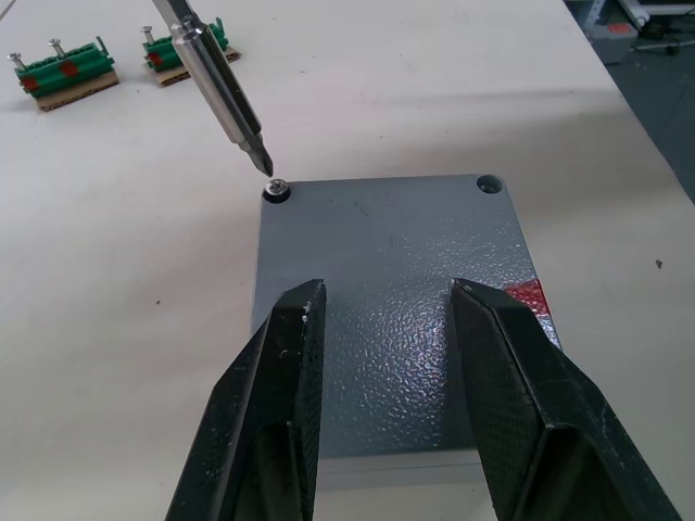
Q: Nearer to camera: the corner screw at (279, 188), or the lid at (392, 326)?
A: the lid
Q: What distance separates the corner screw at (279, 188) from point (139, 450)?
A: 9.6 centimeters
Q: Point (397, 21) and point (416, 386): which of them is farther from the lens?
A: point (397, 21)
